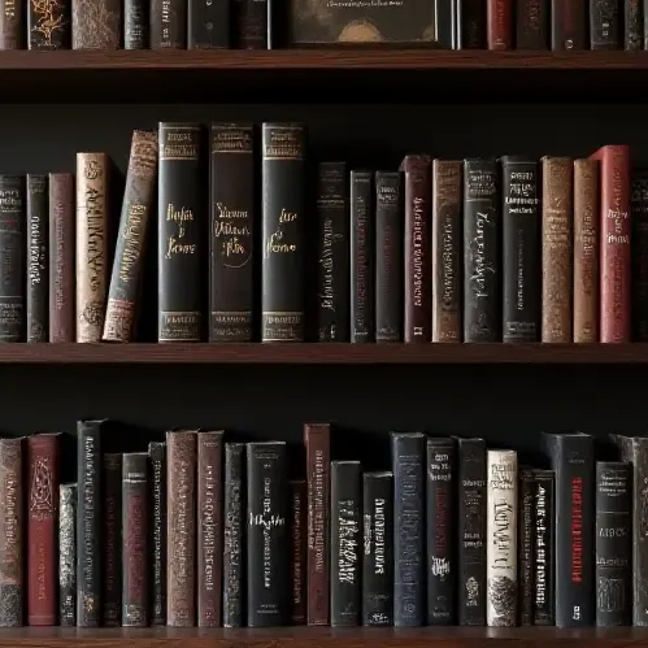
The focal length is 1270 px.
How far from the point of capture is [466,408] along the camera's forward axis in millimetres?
1821

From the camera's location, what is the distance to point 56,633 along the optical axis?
158cm

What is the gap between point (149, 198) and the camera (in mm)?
1604

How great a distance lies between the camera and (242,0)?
164 centimetres

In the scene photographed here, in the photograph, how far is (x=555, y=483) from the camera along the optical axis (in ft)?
5.43

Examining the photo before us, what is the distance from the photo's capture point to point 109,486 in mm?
1627

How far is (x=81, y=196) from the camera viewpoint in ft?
5.28

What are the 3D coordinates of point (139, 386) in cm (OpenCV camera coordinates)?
(-26, 9, 179)

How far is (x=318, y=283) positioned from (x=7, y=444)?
453 millimetres

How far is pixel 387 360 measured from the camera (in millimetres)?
1583

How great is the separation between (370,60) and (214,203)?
0.26 m

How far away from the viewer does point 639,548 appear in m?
1.64

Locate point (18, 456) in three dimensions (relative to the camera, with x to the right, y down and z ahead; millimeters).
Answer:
(-394, 171, 1619)

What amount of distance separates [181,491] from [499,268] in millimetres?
495

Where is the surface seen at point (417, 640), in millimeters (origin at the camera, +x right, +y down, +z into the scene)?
(115, 390, 1569)

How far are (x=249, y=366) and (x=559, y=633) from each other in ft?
1.82

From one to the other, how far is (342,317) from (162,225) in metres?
0.26

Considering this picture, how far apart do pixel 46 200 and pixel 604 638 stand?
2.93ft
